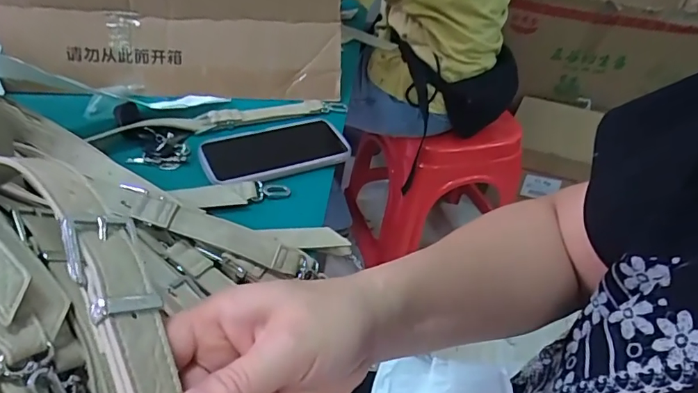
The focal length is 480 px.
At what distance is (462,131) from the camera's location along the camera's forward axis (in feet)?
3.463

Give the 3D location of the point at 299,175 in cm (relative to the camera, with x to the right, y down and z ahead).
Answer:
(-5.6, -2.4, 54.6)

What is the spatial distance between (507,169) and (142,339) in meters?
1.041

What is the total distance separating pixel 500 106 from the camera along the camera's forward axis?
1041mm

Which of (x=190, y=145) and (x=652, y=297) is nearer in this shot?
(x=652, y=297)

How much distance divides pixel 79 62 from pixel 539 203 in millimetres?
614

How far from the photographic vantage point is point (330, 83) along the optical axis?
2.215 feet

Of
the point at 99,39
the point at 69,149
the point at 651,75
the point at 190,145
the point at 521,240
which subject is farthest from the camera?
the point at 651,75

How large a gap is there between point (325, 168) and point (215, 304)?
1.181ft

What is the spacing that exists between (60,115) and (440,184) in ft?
2.564

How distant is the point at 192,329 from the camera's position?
20.8 centimetres

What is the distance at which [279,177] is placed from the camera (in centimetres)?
53.3

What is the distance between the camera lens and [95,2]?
63.7 cm

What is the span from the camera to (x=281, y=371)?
19.5cm

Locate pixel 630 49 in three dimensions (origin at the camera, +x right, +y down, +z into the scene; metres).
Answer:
(0.750, -0.391, 1.283)

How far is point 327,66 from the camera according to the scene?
0.680 meters

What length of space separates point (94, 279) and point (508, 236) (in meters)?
0.252

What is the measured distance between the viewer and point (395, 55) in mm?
973

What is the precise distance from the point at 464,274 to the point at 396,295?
6.5cm

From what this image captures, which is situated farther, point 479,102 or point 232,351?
point 479,102

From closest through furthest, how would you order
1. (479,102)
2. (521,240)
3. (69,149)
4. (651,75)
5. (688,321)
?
(688,321) → (521,240) → (69,149) → (479,102) → (651,75)

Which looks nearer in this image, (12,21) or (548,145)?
(12,21)

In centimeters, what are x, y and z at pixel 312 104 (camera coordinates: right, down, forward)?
(-5.1, -12.7, 65.7)
